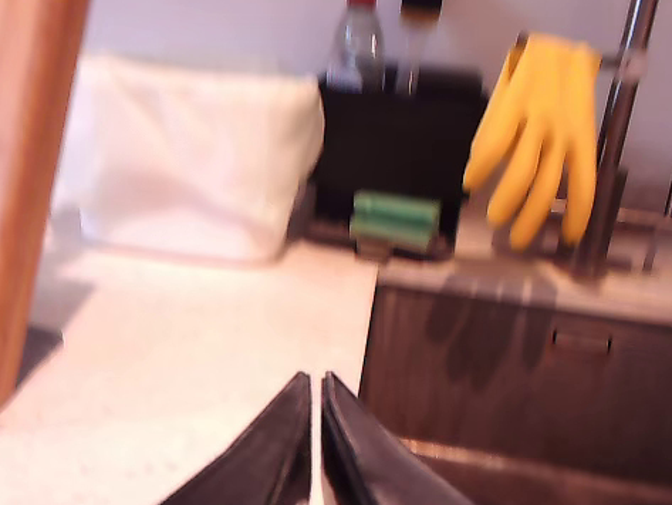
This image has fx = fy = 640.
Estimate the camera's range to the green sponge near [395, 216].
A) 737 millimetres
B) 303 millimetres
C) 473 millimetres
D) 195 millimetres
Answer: A
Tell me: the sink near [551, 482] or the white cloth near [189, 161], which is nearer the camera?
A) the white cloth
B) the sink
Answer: A
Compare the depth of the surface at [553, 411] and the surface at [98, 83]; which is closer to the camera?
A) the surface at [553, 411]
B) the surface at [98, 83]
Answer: B
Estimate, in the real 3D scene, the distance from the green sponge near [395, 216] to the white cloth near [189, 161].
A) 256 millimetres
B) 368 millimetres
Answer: A
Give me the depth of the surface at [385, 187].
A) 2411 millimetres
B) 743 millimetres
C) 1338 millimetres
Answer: B
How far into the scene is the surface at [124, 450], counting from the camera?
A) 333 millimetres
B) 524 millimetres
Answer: A
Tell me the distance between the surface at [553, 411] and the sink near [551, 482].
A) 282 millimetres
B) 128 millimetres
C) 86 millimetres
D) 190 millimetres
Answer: C
